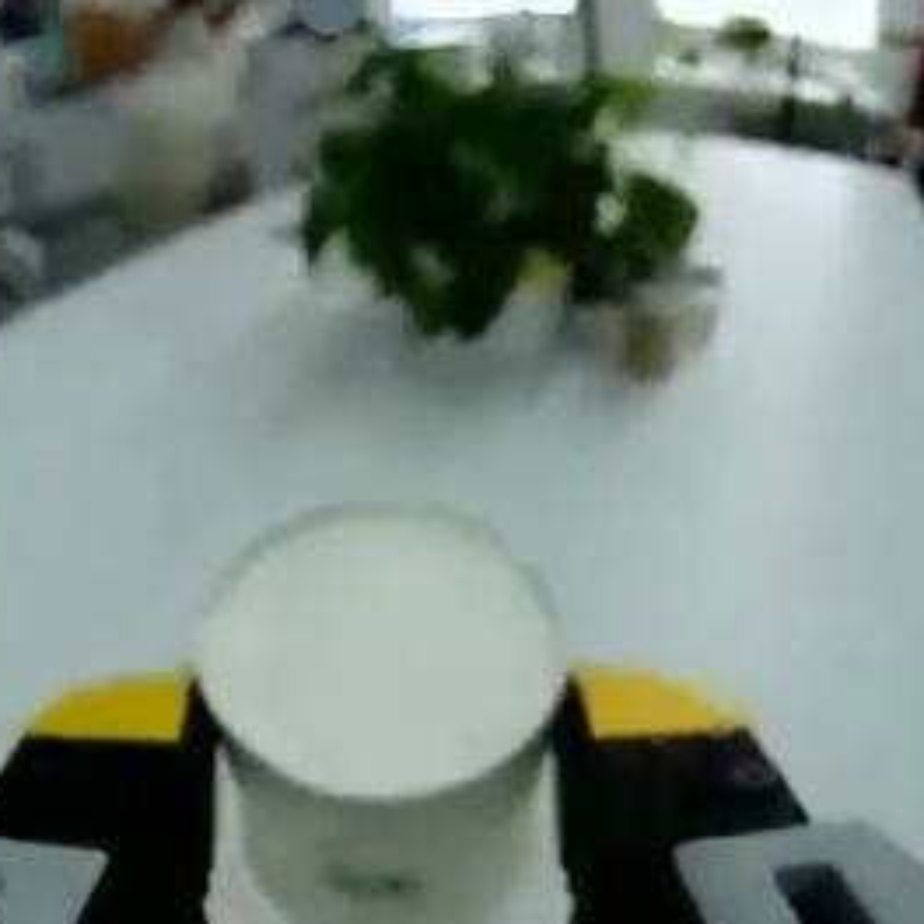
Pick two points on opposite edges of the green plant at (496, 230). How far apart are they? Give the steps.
True span ≈ 23.7 cm
Edges: (481, 331), (521, 75)
Span in pixels = sqrt((521 - 481)^2 + (331 - 75)^2) = 259 px
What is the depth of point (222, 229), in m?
1.199
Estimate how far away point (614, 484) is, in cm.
55.8
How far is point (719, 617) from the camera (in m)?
0.426
